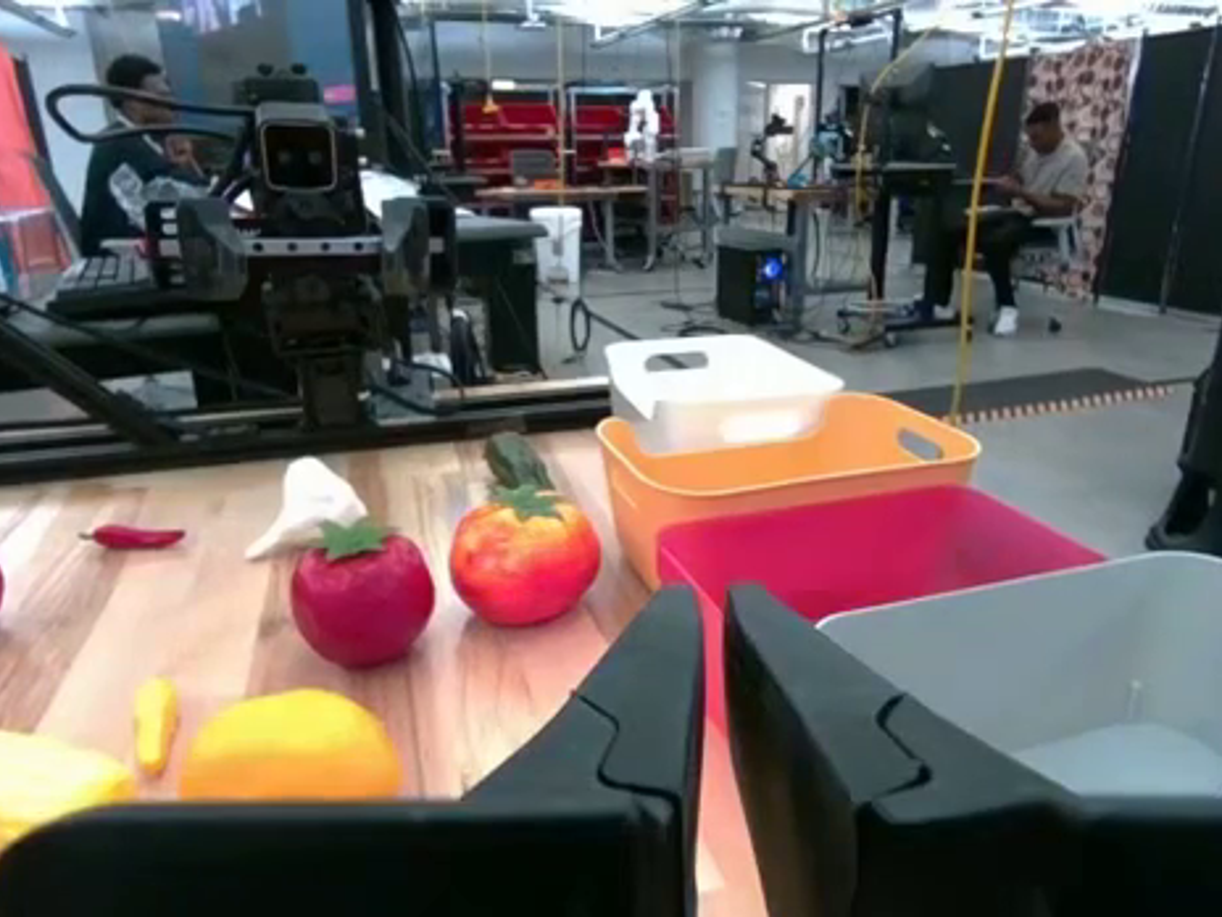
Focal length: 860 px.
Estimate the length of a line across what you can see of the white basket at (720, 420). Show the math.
Actual size: about 17.3 cm
Edge pixels: (615, 399), (841, 383)
Size in pixels = sqrt((841 - 615)^2 + (399 - 383)^2) = 227 px
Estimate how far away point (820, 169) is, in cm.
476.5
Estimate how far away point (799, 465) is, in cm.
59.2
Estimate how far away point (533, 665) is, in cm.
42.1
